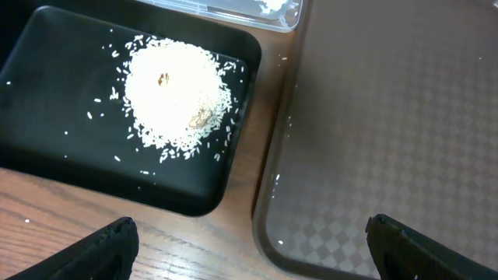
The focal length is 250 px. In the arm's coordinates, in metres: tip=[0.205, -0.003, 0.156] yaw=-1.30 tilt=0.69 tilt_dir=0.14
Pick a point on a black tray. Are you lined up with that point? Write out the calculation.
Black tray: pixel (47, 101)
Going straight down, the gripper lands at: (230, 210)
Offset right in the image ≈ -0.194 m
Offset up in the image ≈ 0.107 m
Image right, in the arm's axes = (cos(yaw), sin(yaw)) = (cos(-1.30), sin(-1.30)) = (0.267, -0.964)
Image up, in the arm's axes = (-sin(yaw), cos(yaw)) = (0.964, 0.267)
Move = offset right · image right + offset up · image up = -0.194 · (0.267, -0.964) + 0.107 · (0.964, 0.267) = (0.051, 0.216) m
Goal = tip + move = (0.205, -0.003) + (0.051, 0.216) = (0.256, 0.213) m
Distance to move = √(0.051² + 0.216²) = 0.222 m
Lined up (within 0.02 m)? 0.222 ≥ 0.02, so no
